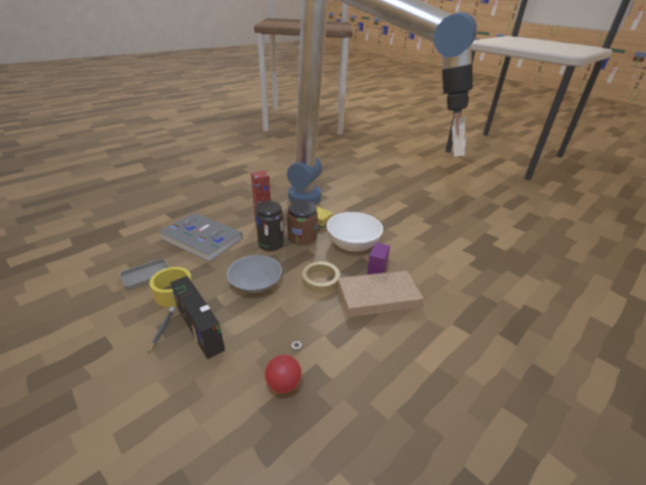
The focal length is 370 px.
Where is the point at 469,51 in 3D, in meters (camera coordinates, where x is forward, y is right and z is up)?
(0.894, 0.353, 0.461)

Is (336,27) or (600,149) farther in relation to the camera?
(600,149)

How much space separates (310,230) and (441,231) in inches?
17.00

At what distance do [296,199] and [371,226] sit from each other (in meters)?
0.298

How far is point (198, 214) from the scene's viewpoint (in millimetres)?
1172

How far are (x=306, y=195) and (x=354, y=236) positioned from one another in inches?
9.99

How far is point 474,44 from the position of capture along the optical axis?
4.846ft

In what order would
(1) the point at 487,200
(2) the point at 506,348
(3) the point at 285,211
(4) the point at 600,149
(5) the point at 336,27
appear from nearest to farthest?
(2) the point at 506,348 < (3) the point at 285,211 < (1) the point at 487,200 < (5) the point at 336,27 < (4) the point at 600,149

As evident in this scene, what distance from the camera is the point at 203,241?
1.055 m

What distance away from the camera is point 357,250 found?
3.433ft

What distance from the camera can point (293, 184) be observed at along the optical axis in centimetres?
125.7

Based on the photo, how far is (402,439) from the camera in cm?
63.4

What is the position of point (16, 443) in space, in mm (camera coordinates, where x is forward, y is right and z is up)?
(614, -506, -332)

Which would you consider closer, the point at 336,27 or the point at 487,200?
the point at 487,200

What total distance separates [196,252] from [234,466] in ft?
1.940

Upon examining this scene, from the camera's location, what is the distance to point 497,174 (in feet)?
5.113

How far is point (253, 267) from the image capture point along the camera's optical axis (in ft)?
3.225
